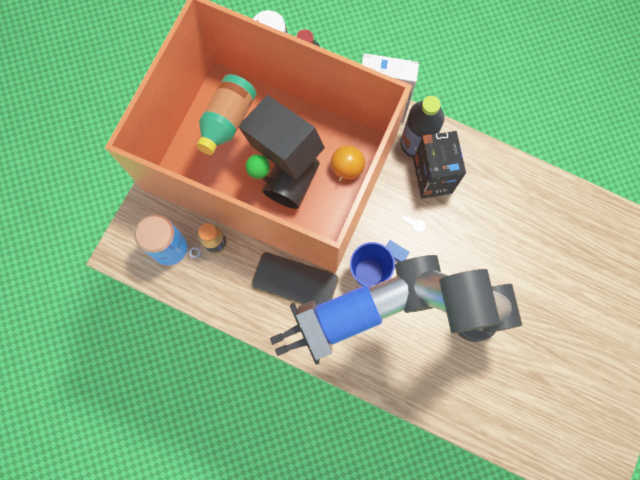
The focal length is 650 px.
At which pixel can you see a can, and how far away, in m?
(160,240), 1.109 m

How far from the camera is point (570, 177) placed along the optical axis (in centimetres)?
126.0

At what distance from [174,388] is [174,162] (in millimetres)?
1026

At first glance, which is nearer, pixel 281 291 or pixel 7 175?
pixel 281 291

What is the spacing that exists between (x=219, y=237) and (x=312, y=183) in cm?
21.4

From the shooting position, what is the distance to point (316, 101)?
50.10 inches

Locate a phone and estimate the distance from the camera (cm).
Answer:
[293,280], 120.8 cm

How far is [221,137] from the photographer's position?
3.535 ft

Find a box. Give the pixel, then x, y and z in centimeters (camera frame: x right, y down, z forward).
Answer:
(439, 164), at (20.9, -13.2, 113.2)

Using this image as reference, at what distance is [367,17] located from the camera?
2.357 m

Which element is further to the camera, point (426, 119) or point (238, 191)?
point (238, 191)

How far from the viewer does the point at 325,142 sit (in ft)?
4.178

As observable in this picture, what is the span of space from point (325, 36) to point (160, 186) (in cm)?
138.3

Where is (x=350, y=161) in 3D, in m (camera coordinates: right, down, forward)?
(0.056, -0.144, 1.198)

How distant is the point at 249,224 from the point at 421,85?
136.7 cm

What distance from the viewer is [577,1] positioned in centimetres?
237.3

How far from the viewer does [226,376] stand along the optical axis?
81.72 inches

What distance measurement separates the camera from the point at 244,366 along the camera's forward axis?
2.082m

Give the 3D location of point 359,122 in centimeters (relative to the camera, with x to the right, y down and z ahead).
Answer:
(7.7, -23.1, 127.7)

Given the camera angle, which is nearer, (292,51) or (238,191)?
(292,51)
